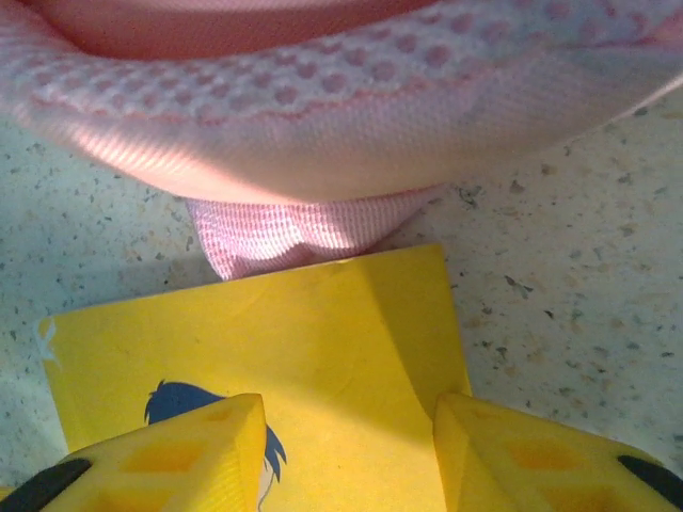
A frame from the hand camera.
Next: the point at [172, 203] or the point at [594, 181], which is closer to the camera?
the point at [594, 181]
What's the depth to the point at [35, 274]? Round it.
0.16m
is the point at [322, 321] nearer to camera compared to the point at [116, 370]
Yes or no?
yes
